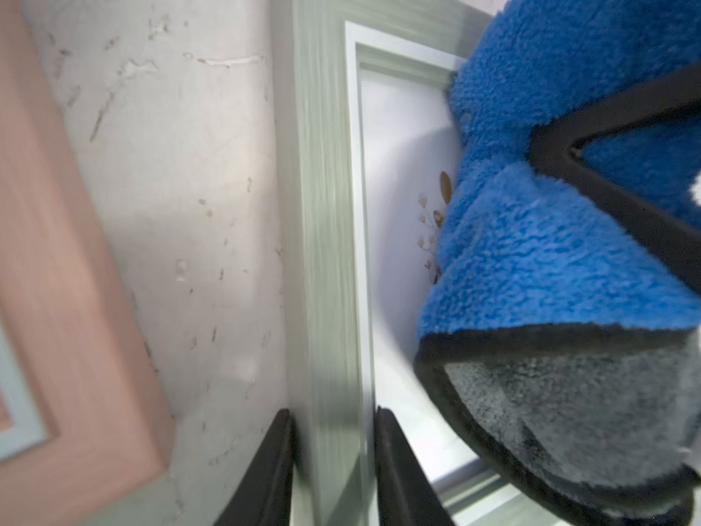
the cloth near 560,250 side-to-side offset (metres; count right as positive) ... 0.056
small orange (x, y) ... Small orange not visible
